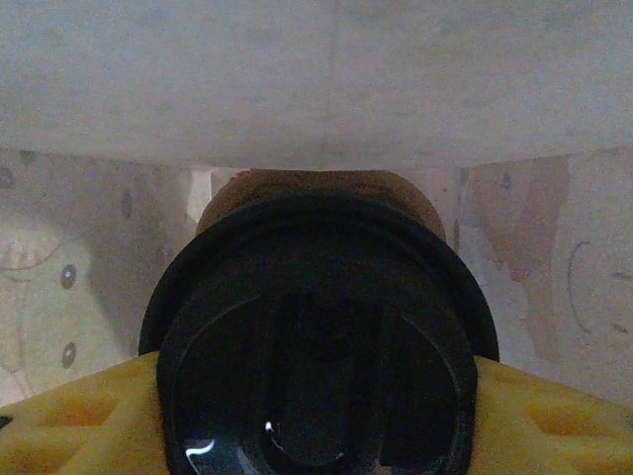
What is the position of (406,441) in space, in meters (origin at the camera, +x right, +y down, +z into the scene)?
(0.018, 0.040, 0.075)

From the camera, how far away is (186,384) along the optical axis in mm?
74

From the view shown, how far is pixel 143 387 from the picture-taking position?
76 millimetres

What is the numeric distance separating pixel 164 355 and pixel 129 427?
0.01 meters

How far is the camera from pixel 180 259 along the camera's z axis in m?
0.09

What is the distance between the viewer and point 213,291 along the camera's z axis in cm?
7.1

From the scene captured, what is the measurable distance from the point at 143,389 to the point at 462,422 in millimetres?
62

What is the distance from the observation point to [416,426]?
7.4 centimetres

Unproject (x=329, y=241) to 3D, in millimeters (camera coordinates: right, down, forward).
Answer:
(3, 1, 79)

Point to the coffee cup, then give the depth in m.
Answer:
[316, 327], 0.072 m

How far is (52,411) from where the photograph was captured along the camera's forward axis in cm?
6.9

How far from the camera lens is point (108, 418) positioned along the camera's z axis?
6.5 centimetres

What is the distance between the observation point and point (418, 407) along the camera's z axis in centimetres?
7.4

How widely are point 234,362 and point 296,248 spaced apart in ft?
0.08

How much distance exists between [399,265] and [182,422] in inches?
2.04
